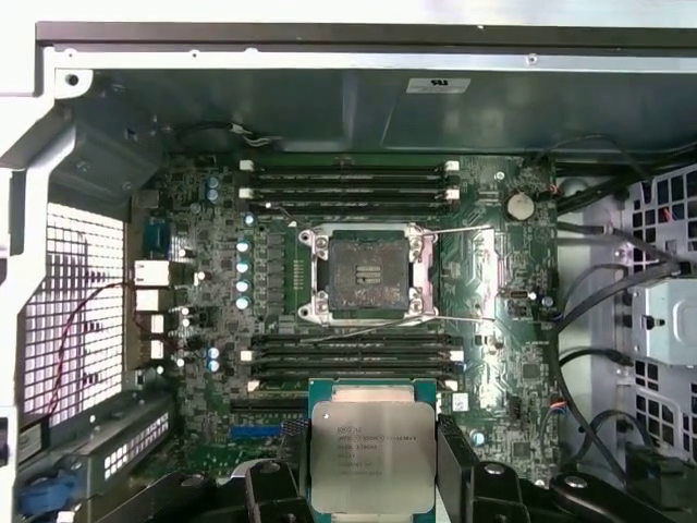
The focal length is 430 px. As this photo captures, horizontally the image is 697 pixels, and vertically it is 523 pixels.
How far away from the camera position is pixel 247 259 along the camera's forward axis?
319mm

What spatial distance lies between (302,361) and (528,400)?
171 mm

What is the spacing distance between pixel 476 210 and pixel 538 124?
0.252 ft

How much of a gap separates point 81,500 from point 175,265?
0.494ft

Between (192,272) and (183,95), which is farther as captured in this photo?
(192,272)

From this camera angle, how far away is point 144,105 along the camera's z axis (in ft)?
0.766

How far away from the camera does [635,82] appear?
20.0 cm

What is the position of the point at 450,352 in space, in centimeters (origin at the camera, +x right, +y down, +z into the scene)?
(7.3, 6.1, 30.4)

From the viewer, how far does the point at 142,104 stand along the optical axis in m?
0.233

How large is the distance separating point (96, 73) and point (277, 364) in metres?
0.211

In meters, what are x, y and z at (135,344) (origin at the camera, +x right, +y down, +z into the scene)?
(-0.144, 0.054, 0.294)

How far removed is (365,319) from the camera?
1.044 ft

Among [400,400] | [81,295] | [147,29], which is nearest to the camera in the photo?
[400,400]

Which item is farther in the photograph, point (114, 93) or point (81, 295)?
point (81, 295)

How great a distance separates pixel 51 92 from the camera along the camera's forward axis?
0.173 m

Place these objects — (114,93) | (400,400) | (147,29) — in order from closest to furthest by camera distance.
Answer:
(400,400)
(147,29)
(114,93)

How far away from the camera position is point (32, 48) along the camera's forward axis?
17.1 cm

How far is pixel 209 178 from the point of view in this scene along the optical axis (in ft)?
1.043

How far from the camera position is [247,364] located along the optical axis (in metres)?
0.301

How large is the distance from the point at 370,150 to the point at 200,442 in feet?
0.809

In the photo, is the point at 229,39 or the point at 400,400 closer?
the point at 400,400

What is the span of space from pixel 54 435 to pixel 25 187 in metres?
0.119

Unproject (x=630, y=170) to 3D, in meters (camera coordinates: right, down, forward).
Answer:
(0.222, -0.075, 0.335)
